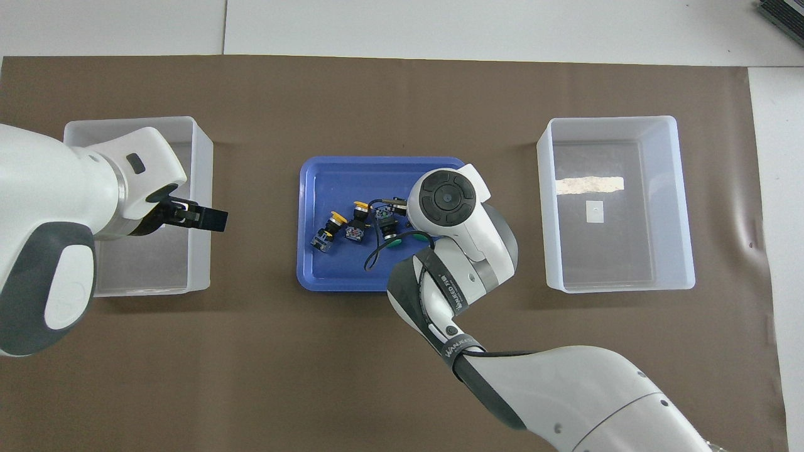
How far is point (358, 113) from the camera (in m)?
0.92
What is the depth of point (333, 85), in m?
0.92
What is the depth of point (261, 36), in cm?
93.5
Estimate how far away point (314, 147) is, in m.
0.90
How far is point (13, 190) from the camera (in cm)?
30.7
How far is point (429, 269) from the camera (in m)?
0.55
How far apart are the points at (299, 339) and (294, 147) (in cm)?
39.2
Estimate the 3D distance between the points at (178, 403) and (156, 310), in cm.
18.4
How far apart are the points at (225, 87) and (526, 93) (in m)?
0.65
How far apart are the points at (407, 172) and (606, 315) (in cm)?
49.2
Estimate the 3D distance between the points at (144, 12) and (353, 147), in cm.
55.7
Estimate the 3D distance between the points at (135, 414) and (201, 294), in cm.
25.1
